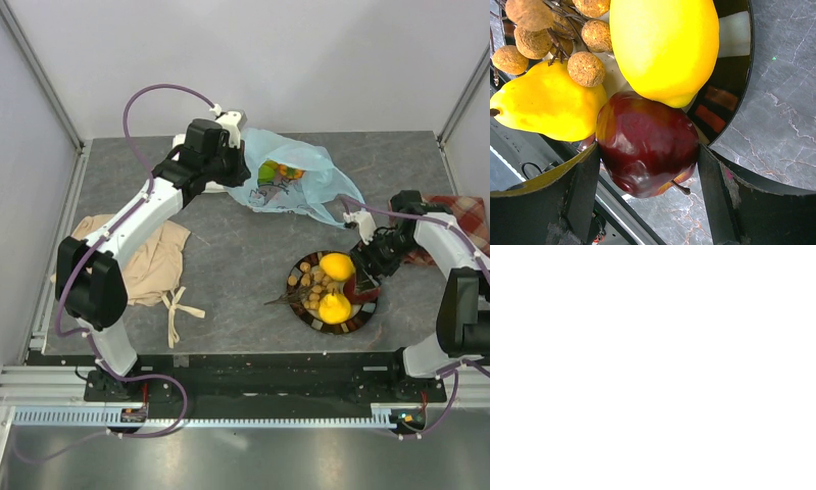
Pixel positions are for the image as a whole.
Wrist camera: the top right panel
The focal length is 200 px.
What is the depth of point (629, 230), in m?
0.316
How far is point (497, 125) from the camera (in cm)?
30.1
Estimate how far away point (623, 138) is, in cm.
12.6
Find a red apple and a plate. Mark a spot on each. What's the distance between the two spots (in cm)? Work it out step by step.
Red apple: pixel (643, 148), depth ~ 12.3 cm
Plate: pixel (734, 61), depth ~ 13.8 cm
Difference across the image ~ 8.6 cm
Depth difference = 13.8 - 12.3 = 1.5 cm
Straight-line distance = sqrt(difference across the image**2 + depth difference**2) = sqrt(8.6**2 + 1.5**2) = 8.7 cm
